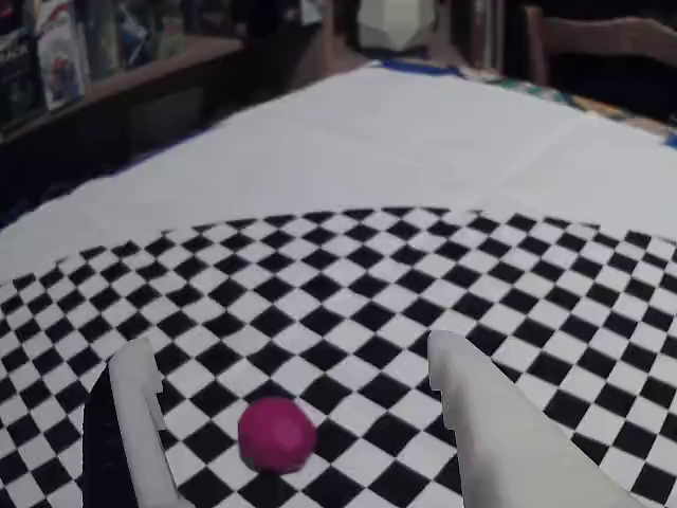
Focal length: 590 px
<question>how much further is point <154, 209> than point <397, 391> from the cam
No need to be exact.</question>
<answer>Just about 157 mm.</answer>
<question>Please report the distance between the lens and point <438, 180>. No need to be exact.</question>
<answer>It's 462 mm away.</answer>
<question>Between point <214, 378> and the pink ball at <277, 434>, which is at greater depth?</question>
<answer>Point <214, 378>, I'd say.</answer>
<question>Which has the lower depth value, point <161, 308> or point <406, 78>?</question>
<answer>Going with point <161, 308>.</answer>
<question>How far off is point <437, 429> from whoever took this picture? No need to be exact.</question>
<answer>It's about 258 mm away.</answer>
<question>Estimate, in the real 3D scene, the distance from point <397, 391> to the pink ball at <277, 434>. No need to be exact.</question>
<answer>That's roughly 76 mm.</answer>
